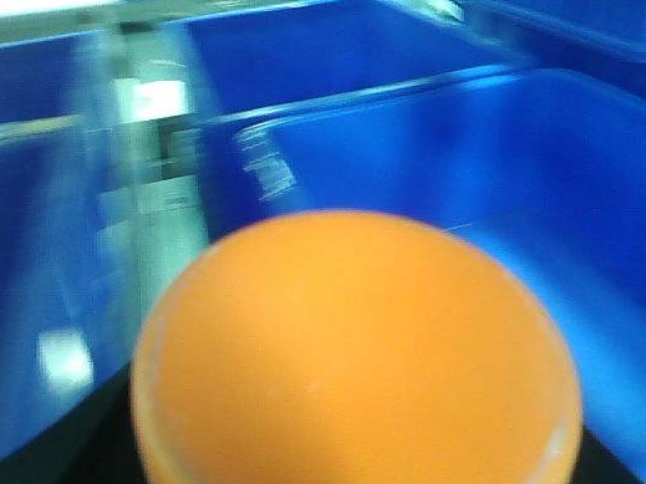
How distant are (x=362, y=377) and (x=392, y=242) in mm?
27

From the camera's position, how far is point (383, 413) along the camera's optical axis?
73mm

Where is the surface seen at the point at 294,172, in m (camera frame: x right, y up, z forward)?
(-0.026, 0.062, 0.547)

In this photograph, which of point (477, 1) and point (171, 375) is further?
point (477, 1)

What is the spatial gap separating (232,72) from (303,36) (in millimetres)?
118

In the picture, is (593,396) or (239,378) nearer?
(239,378)

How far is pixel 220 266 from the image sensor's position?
0.093 m

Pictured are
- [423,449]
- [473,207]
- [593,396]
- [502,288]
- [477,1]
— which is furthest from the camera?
[477,1]

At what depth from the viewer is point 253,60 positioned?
90.1 centimetres

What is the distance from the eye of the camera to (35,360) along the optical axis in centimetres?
30.5

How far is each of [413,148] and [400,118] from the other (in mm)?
36

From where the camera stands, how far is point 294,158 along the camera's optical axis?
54.2 centimetres

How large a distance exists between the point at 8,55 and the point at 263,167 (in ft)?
1.689

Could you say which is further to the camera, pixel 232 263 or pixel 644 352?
pixel 644 352

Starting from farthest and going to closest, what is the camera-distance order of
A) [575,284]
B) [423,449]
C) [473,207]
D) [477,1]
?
[477,1] → [473,207] → [575,284] → [423,449]

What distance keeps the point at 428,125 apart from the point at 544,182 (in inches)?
5.28

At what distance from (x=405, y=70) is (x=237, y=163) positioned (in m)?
0.386

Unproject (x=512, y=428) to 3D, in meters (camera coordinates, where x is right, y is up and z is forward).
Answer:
(0.022, -0.021, 0.072)

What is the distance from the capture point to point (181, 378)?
0.256 feet

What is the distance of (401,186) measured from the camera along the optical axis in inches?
23.60

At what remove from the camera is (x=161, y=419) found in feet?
0.242

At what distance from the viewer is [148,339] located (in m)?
0.085

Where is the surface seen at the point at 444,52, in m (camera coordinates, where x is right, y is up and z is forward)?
(0.144, 0.224, 0.722)
